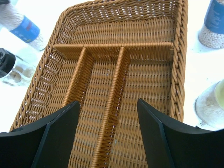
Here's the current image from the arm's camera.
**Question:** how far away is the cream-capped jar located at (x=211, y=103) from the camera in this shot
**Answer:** 16.9 cm

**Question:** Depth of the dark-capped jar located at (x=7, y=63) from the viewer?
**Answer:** 28.7 cm

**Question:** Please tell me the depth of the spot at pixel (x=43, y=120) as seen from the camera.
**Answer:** 9.0 cm

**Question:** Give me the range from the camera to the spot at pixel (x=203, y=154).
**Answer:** 4.5 cm

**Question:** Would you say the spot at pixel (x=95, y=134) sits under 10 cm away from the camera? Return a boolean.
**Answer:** False

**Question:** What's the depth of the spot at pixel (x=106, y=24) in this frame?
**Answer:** 35.3 cm

